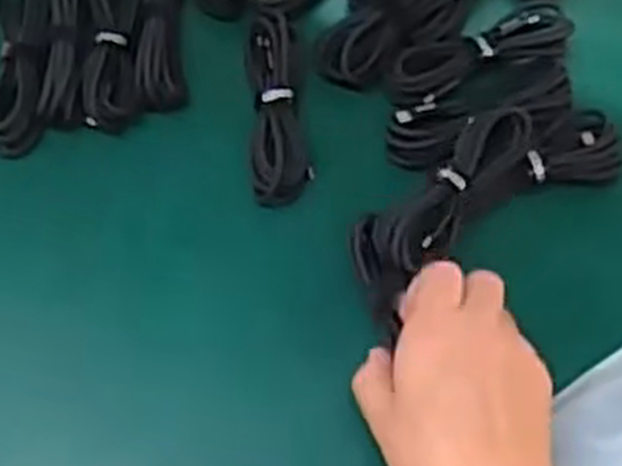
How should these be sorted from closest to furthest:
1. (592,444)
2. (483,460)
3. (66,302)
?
(483,460) < (592,444) < (66,302)

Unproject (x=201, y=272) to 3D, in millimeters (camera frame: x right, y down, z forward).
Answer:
(-61, 22, 572)

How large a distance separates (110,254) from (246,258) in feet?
0.254

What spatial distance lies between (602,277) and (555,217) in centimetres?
4.2

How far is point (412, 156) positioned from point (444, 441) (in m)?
0.190

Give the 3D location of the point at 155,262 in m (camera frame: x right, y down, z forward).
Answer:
(-0.088, 0.016, 0.574)

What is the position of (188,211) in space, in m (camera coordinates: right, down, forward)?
(-0.070, -0.012, 0.582)

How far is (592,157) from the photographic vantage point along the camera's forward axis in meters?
0.577

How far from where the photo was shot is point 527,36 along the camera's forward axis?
0.597m

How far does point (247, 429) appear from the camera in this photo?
0.544 metres

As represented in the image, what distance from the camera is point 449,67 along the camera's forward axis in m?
0.590

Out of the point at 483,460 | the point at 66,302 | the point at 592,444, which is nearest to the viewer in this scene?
the point at 483,460

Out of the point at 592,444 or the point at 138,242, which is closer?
the point at 592,444

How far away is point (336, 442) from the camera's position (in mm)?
540

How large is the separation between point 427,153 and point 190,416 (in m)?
0.196

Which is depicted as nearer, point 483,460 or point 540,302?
point 483,460

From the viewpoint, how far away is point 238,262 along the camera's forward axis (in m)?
0.575

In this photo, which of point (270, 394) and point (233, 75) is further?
point (233, 75)

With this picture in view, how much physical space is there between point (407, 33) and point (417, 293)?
17.8cm

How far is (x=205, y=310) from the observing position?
0.566m

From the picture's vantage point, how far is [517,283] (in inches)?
22.60

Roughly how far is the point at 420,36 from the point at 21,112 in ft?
0.769

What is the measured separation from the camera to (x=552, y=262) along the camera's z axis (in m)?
0.582
